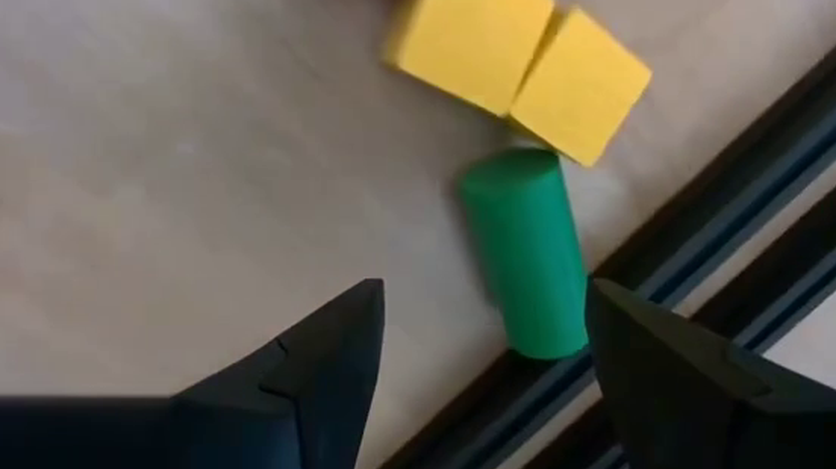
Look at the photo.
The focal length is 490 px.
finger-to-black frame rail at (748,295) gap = 138 mm
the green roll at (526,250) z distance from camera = 136 mm
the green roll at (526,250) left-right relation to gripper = right
